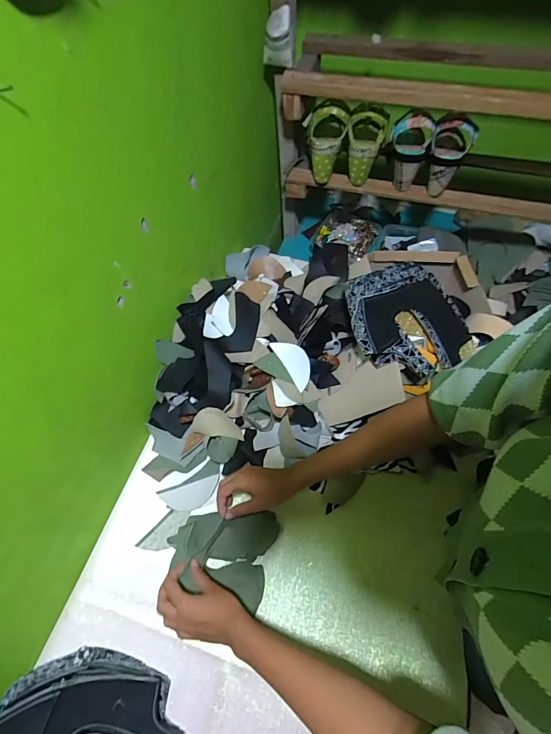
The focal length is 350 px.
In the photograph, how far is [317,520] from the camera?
1.981ft

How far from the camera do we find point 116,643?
21.14 inches

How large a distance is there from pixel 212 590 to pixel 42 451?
29.3 centimetres

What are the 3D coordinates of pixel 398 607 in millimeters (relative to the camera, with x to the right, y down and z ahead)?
(188, 367, 540)

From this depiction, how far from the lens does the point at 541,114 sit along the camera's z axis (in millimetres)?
639

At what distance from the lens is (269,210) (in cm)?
105.1

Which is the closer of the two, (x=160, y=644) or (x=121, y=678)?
(x=121, y=678)

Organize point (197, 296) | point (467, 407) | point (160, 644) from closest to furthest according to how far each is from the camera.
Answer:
point (467, 407) → point (160, 644) → point (197, 296)

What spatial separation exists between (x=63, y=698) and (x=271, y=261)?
0.775 meters

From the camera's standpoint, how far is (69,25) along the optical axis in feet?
1.074

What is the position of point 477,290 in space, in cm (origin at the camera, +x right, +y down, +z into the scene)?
(39.8, -15.1, 69.8)

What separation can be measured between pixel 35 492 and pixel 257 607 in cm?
35.6

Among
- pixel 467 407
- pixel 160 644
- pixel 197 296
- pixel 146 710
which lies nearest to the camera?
pixel 467 407

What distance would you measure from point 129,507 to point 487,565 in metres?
0.548

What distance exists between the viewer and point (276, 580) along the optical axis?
0.565 m

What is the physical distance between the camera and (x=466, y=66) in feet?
2.389

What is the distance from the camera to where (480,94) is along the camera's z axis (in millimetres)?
625

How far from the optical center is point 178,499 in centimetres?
62.0

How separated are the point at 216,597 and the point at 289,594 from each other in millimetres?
138

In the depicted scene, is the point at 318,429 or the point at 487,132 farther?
the point at 487,132

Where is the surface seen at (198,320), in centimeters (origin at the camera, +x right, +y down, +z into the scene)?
(-14.6, -8.8, 67.2)

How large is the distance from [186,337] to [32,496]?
33.6cm

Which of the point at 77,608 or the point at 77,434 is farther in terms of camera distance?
the point at 77,608
